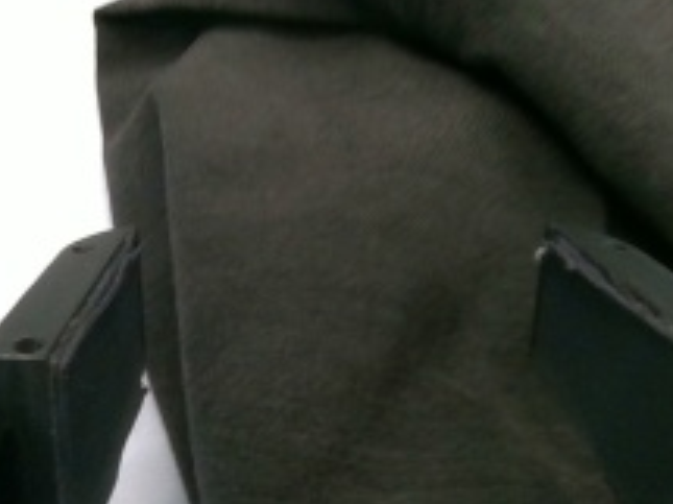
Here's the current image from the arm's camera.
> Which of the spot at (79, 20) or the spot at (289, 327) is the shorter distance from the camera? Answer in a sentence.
Between the spot at (79, 20) and the spot at (289, 327), the lens is nearest to the spot at (289, 327).
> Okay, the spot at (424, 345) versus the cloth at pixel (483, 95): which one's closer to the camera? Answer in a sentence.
For the spot at (424, 345) versus the cloth at pixel (483, 95), closer to the camera is the spot at (424, 345).
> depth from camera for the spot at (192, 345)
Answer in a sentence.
Relative to the camera, the spot at (192, 345) sits at a depth of 10.5cm.
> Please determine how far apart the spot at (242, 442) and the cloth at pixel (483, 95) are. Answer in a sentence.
A straight line from the spot at (242, 442) to the cloth at pixel (483, 95) would be 9.1cm long.
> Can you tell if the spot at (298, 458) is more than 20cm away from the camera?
no
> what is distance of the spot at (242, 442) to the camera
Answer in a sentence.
The camera sees the spot at (242, 442) at a depth of 9.6cm.
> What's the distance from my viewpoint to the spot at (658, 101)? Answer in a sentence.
Relative to the camera, the spot at (658, 101) sits at a depth of 11.8cm.
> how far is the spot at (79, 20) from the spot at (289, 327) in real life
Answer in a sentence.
Going straight from the spot at (289, 327) to the spot at (79, 20) covers 15.1cm.
